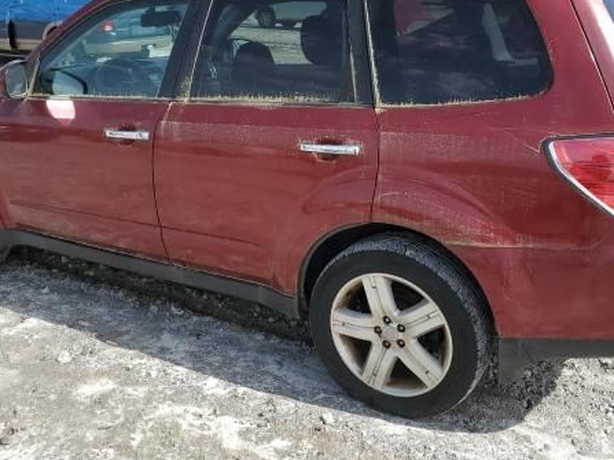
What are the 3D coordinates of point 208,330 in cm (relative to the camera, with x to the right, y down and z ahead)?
(-53, 53, 385)

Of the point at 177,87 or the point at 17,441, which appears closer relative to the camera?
the point at 17,441

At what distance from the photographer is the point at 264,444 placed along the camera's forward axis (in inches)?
114

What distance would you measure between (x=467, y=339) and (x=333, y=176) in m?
0.83

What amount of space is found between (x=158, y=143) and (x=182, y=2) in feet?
2.31

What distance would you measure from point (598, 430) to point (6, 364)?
2669 mm

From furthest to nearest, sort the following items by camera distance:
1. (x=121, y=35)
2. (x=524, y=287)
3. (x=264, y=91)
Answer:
(x=121, y=35) > (x=264, y=91) > (x=524, y=287)

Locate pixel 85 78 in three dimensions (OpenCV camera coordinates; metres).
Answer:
(-1.17, -0.80, 3.75)

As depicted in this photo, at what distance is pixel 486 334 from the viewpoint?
2.84 metres

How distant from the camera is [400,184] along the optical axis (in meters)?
2.79

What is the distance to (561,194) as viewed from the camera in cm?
252

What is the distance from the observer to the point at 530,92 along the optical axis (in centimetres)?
259

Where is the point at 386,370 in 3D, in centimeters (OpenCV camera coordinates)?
(33, 58, 303)

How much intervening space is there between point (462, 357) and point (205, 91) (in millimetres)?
1641

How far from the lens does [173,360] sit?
3.51 metres

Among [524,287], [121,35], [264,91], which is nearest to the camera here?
[524,287]

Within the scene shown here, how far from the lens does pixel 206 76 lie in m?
3.33

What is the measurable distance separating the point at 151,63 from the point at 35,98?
0.79m

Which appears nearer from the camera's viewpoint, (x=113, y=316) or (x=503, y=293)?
(x=503, y=293)

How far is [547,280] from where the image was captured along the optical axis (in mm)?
2632

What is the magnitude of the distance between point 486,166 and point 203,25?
1531 millimetres

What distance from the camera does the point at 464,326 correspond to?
278 centimetres

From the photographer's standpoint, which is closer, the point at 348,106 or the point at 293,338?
the point at 348,106
